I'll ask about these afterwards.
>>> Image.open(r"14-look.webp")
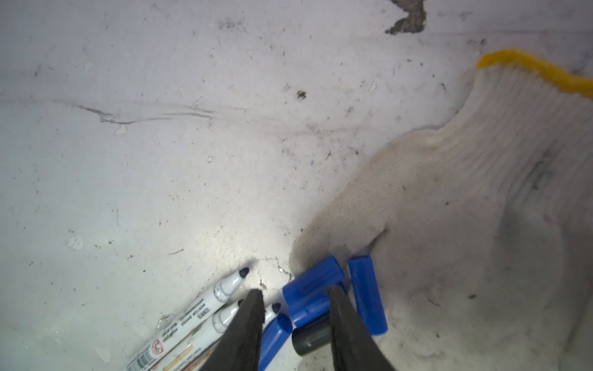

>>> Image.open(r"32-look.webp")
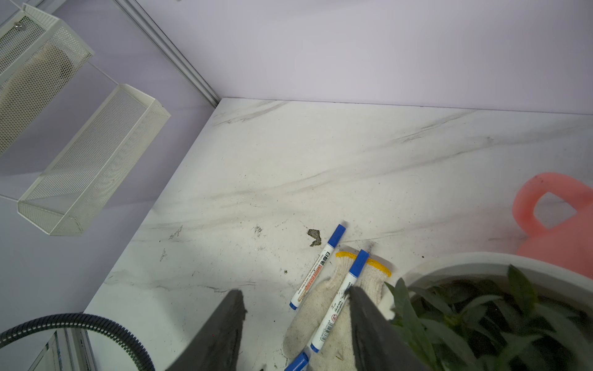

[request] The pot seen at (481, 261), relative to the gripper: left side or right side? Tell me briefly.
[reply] Confirmed: right.
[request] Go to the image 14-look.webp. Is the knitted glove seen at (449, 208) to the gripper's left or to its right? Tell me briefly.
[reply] I'd say right.
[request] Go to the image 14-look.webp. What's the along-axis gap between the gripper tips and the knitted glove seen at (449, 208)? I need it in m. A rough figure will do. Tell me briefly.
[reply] Close to 0.03 m.
